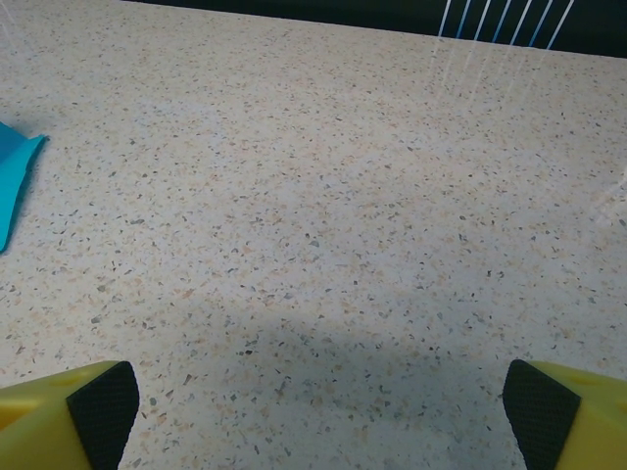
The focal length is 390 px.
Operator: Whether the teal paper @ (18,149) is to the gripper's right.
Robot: No.
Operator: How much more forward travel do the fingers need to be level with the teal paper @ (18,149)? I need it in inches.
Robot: 7.0
